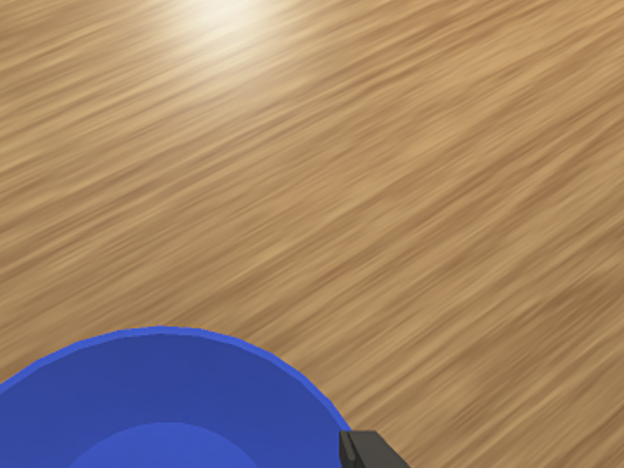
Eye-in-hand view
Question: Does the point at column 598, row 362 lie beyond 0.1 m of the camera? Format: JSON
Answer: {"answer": true}

